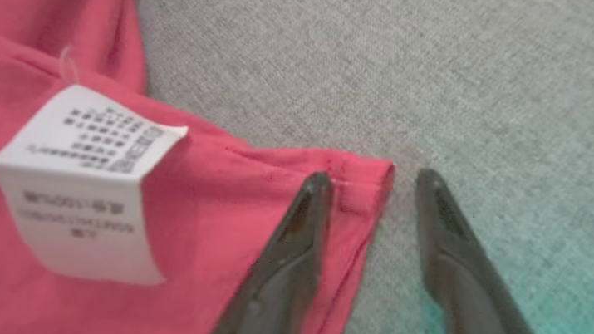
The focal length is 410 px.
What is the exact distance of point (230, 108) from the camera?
13.4 cm

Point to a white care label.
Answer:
(80, 184)

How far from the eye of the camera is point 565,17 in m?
0.105

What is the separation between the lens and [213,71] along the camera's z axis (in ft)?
0.470

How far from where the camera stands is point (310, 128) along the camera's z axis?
121mm

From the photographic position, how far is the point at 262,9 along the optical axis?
5.92 inches

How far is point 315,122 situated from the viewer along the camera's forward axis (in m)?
0.121

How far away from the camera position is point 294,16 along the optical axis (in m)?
0.144
